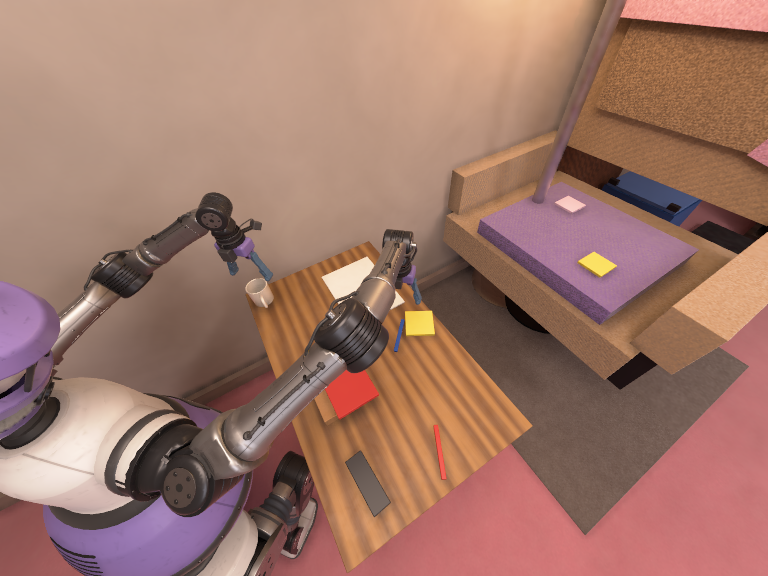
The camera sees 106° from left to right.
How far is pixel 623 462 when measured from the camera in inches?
49.86

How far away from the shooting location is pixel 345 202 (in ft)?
4.080

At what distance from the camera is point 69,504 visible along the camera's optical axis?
0.471 m

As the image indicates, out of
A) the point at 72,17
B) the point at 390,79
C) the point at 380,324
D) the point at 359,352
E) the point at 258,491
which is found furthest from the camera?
the point at 258,491

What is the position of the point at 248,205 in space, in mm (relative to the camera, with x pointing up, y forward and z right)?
(295, 1038, -484)

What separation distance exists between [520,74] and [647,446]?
68.99 inches

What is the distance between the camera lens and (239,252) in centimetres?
74.3

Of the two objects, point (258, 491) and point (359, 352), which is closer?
point (359, 352)

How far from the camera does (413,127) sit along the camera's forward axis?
118.0cm

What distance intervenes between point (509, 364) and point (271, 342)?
1.237m

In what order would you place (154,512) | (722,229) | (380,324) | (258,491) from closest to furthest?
(380,324) < (154,512) < (258,491) < (722,229)

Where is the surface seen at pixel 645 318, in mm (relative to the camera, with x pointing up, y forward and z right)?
(-115, 1093, 984)

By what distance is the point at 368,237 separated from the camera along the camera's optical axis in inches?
56.99

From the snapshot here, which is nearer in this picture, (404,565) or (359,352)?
(359,352)

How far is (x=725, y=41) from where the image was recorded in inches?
39.03

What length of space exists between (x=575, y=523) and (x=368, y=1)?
77.06 inches

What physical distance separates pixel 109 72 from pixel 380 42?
730mm

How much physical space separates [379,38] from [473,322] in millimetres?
1427

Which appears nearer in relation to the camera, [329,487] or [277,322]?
[329,487]

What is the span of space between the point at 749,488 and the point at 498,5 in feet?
7.017

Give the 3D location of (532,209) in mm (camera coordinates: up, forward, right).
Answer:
(387, 1431, 732)

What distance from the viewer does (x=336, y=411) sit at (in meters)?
0.816

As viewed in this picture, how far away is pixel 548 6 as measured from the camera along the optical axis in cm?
114.5
